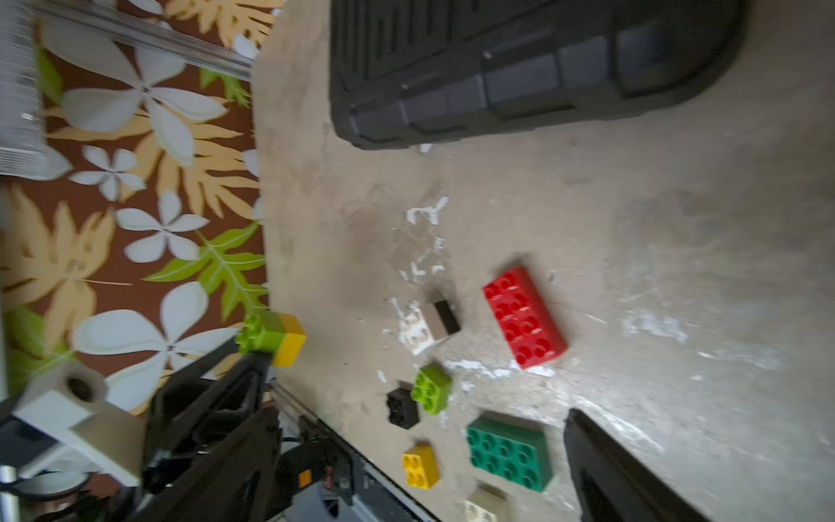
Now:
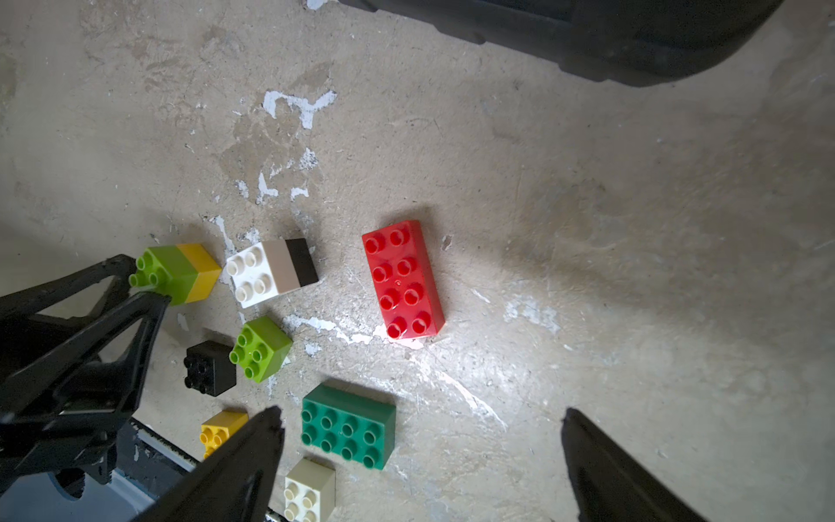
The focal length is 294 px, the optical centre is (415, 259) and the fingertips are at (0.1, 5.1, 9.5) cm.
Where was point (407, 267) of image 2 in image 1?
[518, 304]
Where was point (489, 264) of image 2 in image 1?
[593, 288]
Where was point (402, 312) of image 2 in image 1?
[524, 342]
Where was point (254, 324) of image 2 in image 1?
[424, 369]
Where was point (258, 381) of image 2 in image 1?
[433, 415]
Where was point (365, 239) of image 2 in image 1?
[485, 290]
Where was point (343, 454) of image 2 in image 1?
[505, 476]
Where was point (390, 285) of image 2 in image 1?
[510, 321]
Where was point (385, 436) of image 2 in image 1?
[538, 458]
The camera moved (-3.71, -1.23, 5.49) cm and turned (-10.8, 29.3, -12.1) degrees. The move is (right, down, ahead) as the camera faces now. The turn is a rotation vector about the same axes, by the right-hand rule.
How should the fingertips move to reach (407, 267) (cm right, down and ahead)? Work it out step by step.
Match in image 1: (518, 304)
Lens distortion: small
Corrected for the turn = (518, 304) rotated by (10.8, -29.3, 12.1) degrees = (358, 251)
Parallax in x = 358 − 407 = -49 px
Pixels from centre = 358 − 415 = -57 px
Depth = (focal length × move right − pixels from centre × move ahead) / parallax = (294 × (-3.71) − (-57) × 5.49) / (-49) = (-1090.74 − (-312.93)) / (-49) = -777.81 / (-49) = 15.9 cm
Right of the camera = (x − centre x) × depth / focal length = (407 − 415) × 15.9 / 294 = -0.4 cm
Down from the camera = (y − centre y) × depth / focal length = (267 − 259) × 15.9 / 294 = 0.4 cm
From the fingertips = (right, down, depth) − fingertips = (-0.4, 0.4, 15.9) − (0.1, 5.1, 9.5) = (-0.5, -4.7, 6.4) cm
Between the fingers? no
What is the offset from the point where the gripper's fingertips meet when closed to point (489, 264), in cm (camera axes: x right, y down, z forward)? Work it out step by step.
Match in image 1: (593, 288)
Lens distortion: small
Corrected for the turn = (593, 288) rotated by (10.8, -29.3, 12.1) degrees = (422, 248)
Parallax in x = 422 − 489 = -67 px
Pixels from centre = 422 − 415 = 7 px
Depth = (focal length × move right − pixels from centre × move ahead) / parallax = (294 × (-3.71) − 7 × 5.49) / (-67) = (-1090.74 − 38.43) / (-67) = -1129.17 / (-67) = 16.9 cm
Right of the camera = (x − centre x) × depth / focal length = (489 − 415) × 16.9 / 294 = 4.3 cm
Down from the camera = (y − centre y) × depth / focal length = (264 − 259) × 16.9 / 294 = 0.3 cm
From the fingertips = (right, down, depth) − fingertips = (4.3, 0.3, 16.9) − (0.1, 5.1, 9.5) = (4.2, -4.8, 7.4) cm
Between the fingers? no
